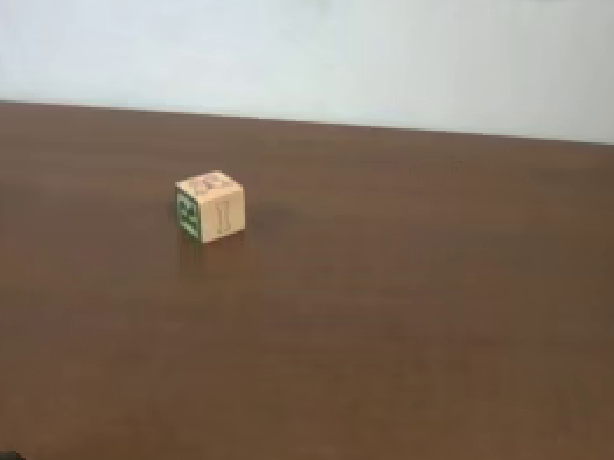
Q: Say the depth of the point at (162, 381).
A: 36.8 cm
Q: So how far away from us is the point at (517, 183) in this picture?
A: 54.5 cm
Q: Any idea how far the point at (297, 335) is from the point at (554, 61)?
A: 33.0 cm
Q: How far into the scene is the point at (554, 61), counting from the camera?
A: 58.0 cm
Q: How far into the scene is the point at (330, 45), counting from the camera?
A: 60.5 cm
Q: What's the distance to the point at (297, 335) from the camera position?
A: 39.6 cm
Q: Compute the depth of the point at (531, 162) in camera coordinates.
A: 57.8 cm
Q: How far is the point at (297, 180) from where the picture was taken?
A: 54.8 cm
